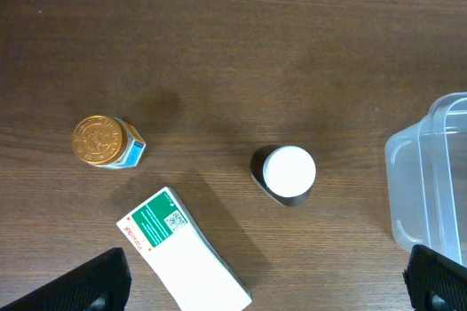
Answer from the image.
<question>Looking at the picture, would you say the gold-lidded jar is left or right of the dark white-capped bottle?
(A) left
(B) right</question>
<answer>A</answer>
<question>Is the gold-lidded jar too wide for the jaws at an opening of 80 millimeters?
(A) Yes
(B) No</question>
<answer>B</answer>
